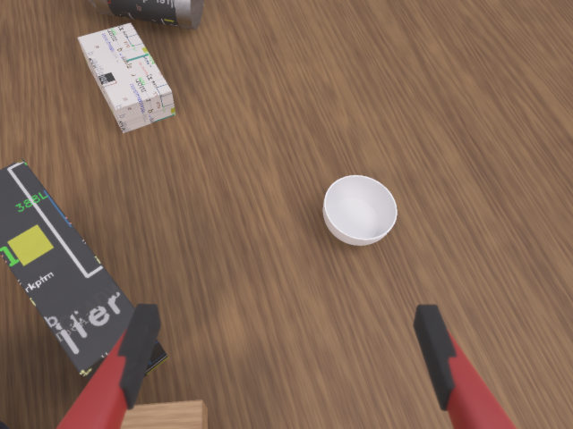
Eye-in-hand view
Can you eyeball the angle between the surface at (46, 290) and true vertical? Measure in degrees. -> 90°.
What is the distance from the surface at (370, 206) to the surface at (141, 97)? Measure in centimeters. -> 22.4 cm.
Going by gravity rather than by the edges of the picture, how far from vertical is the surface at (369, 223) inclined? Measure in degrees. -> 90°.
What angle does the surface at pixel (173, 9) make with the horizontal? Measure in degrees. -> 82°.
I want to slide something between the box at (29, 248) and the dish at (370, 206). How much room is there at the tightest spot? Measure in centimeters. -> 15.7 cm.
